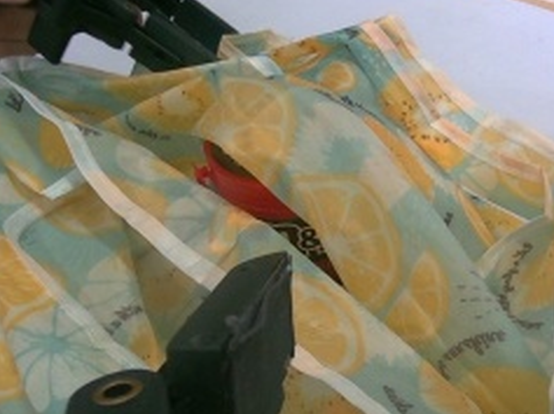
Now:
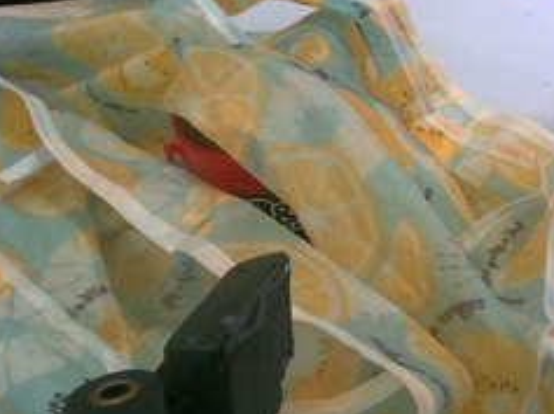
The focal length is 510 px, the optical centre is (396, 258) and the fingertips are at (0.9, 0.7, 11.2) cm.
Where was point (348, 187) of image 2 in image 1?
[372, 218]
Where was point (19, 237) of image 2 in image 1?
[60, 253]
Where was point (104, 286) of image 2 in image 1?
[138, 305]
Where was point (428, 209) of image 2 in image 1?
[450, 238]
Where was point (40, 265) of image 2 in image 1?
[79, 281]
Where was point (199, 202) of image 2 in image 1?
[225, 228]
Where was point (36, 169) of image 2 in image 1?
[76, 187]
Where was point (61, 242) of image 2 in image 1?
[99, 259]
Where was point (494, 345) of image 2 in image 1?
[511, 378]
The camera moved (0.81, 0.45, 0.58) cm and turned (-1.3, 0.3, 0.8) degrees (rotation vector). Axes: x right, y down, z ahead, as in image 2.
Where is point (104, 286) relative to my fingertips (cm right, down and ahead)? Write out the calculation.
In image 1: (138, 305)
Lens distortion: small
With the camera's turn undone = (138, 305) rotated by (1.3, -0.3, -0.8) degrees = (136, 297)
Parallax in x = 136 - 104 = 32 px
Pixels from centre = 136 - 396 = -260 px
Depth = (focal length * move right - pixels from centre * move ahead) / parallax = (510 * 0.81 - (-260) * 0.58) / 32 = (413.1 - (-150.8)) / 32 = 563.9 / 32 = 17.6 cm
Right of the camera = (x - centre x) * depth / focal length = (104 - 396) * 17.6 / 510 = -10.1 cm
Down from the camera = (y - centre y) * depth / focal length = (286 - 258) * 17.6 / 510 = 1.0 cm
From the fingertips = (right, down, depth) - fingertips = (-10.1, 1.0, 17.6) - (0.9, 0.7, 11.2) = (-11.0, 0.3, 6.4) cm
Would closing now pinch that exact spot? no
